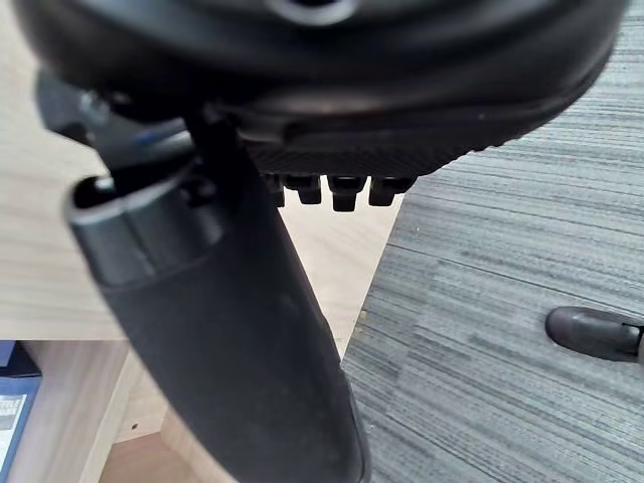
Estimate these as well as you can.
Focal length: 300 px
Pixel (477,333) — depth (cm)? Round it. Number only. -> 54
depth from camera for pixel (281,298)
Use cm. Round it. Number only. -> 6
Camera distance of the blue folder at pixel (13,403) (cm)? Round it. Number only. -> 30
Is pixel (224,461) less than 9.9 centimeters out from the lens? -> Yes.
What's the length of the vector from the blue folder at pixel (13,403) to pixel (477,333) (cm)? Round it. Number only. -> 63
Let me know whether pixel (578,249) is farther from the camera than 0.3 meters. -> Yes.
